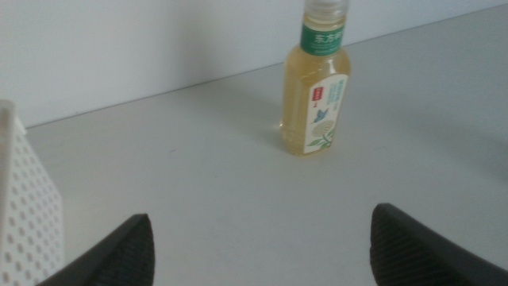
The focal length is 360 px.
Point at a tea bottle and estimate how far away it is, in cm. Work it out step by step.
Location: (315, 83)
Edges: (284, 75), (348, 79)
Span in pixels = √((348 - 284)² + (79 - 75)²) = 64 px
Physical span ≈ 6.3 cm
Distance = focal length × physical span / span in pixels = 360 × 6.3 / 64 = 35.4 cm
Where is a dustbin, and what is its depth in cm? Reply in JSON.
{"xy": [23, 207], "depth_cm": 29.2}
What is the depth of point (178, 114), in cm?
51.8
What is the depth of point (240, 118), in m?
0.505
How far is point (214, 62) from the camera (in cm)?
53.4
